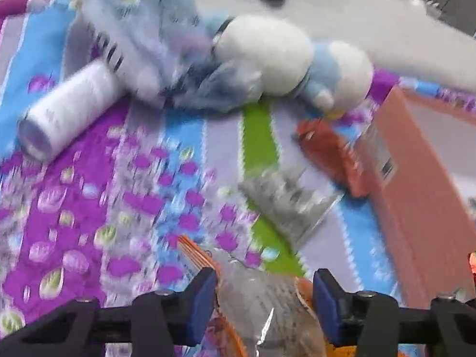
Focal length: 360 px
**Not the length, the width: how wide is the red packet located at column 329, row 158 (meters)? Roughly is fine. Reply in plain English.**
The width of the red packet located at column 329, row 158 is 0.05 m.

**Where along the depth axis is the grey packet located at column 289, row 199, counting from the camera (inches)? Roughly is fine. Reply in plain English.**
The depth of the grey packet located at column 289, row 199 is 15 in.

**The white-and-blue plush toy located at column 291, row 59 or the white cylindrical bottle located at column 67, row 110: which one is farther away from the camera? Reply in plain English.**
As for the white-and-blue plush toy located at column 291, row 59 and the white cylindrical bottle located at column 67, row 110, the farther away is the white-and-blue plush toy.

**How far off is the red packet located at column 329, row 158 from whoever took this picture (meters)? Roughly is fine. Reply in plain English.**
From the lens, the red packet located at column 329, row 158 is about 0.44 m away.

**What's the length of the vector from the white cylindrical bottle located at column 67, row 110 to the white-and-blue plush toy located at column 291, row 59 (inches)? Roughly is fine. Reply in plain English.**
The segment joining the white cylindrical bottle located at column 67, row 110 and the white-and-blue plush toy located at column 291, row 59 has a length of 11 in.

